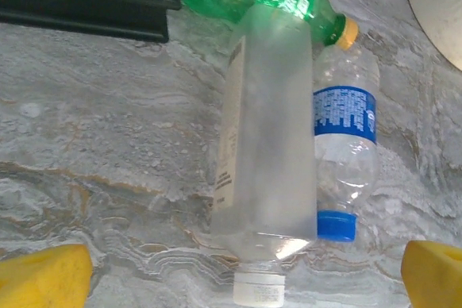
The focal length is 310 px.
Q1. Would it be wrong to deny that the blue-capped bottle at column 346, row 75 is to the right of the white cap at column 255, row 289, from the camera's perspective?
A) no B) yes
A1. B) yes

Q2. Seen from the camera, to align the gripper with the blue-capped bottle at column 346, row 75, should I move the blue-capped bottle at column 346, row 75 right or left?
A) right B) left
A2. B) left

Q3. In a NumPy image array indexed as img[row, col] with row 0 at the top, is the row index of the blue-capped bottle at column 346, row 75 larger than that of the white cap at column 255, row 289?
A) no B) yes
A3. A) no

